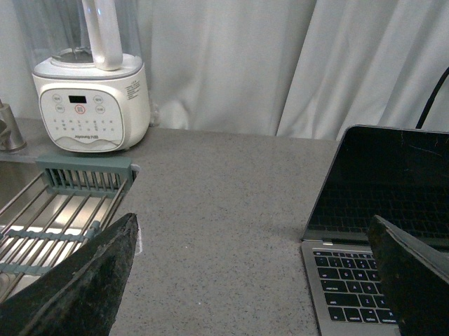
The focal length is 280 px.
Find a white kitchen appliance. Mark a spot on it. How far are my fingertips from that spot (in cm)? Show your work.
Where the fingertips would meet: at (252, 222), depth ≈ 10.2 cm
White kitchen appliance: at (88, 66), depth ≈ 52.8 cm
Ahead = object depth − fingertip depth = 52.8 − 10.2 = 42.6 cm
Right of the fingertips ≈ -26.9 cm
Down from the fingertips ≈ -21.9 cm
Straight-line distance = √(ahead² + right² + down²) = √(42.6² + (-26.9)² + (-21.9)²) = 54.9 cm
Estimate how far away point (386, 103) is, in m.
0.663
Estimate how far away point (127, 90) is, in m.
0.537
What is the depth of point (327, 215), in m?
0.376
